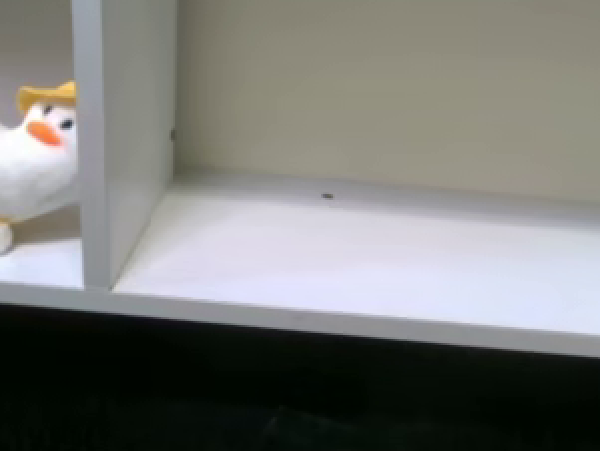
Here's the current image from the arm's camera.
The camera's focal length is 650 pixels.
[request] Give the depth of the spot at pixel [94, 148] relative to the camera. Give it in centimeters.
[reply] 29.0 centimeters
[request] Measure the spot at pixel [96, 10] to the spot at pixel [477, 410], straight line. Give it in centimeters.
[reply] 30.1 centimeters
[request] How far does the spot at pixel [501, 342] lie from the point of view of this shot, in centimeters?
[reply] 31.2 centimeters
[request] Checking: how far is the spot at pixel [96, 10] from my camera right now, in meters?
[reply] 0.268 meters
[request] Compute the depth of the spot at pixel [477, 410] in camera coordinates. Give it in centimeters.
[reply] 39.2 centimeters
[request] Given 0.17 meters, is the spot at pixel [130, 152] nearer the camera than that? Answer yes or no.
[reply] no
